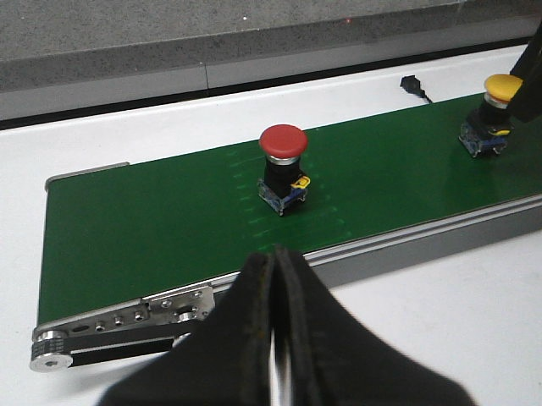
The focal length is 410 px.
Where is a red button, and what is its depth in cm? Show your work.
Location: (283, 141)
Edges: (259, 141), (307, 141)
Size in pixels = 307 - 259 = 48 px
Real size ≈ 3.7 cm
Distance = focal length * real size / size in pixels = 410 * 3.7 / 48 = 31.6 cm
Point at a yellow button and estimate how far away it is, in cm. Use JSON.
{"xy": [501, 86], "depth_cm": 36.4}
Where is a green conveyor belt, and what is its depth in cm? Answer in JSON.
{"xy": [140, 230], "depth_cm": 35.9}
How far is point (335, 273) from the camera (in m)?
0.38
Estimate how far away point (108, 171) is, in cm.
40.6
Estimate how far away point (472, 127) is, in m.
0.40
